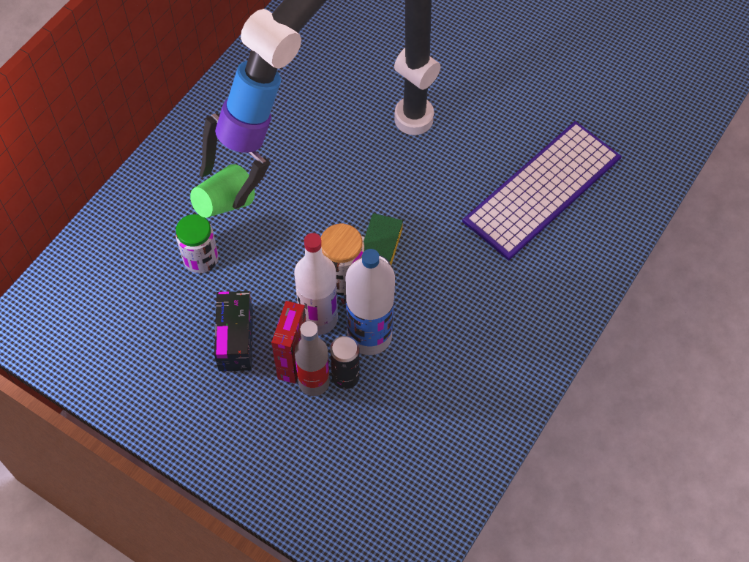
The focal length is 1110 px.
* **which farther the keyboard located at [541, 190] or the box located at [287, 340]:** keyboard
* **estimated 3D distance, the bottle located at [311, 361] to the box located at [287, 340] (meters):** 0.06
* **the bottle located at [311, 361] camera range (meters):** 1.99
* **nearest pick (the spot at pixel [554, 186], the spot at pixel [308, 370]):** spot at pixel [308, 370]
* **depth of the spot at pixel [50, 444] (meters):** 1.91
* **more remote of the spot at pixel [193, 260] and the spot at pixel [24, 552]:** spot at pixel [24, 552]
